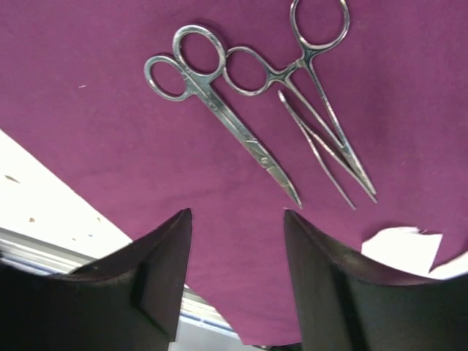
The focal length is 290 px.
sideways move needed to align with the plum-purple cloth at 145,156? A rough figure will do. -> Left 69 millimeters.
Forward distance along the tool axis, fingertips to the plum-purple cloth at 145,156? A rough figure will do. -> 67 millimeters.
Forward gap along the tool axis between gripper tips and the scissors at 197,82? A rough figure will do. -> 61 millimeters.
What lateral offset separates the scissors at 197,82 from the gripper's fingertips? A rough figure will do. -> Left 22 millimeters.
